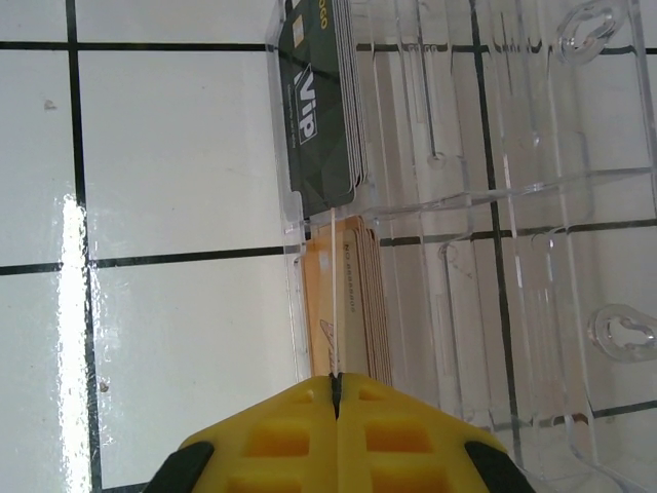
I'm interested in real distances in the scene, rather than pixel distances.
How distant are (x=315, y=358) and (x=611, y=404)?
0.17 metres

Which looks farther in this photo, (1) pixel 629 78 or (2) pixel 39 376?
(1) pixel 629 78

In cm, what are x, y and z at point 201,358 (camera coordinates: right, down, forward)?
(-5.8, 4.9, 18.4)

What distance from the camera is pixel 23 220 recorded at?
17.5 centimetres

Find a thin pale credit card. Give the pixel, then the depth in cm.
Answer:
[334, 308], 14.3 cm

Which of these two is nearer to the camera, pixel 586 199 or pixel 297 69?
pixel 297 69

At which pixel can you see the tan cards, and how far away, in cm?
(361, 298), 14.0 cm

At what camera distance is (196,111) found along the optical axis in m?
0.19

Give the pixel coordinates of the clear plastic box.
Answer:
(534, 205)

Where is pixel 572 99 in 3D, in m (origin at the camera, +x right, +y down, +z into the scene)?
(0.136, -0.084, 0.223)

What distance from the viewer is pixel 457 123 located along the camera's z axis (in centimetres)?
21.1

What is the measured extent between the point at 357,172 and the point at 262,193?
6.4 centimetres

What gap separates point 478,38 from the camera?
0.707ft

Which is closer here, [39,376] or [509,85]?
[39,376]

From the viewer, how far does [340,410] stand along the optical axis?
0.07 meters

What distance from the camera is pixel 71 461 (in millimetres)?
172

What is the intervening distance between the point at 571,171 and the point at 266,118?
16.6cm

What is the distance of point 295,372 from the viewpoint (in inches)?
7.47

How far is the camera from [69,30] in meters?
0.18

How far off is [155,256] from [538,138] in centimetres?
20.5
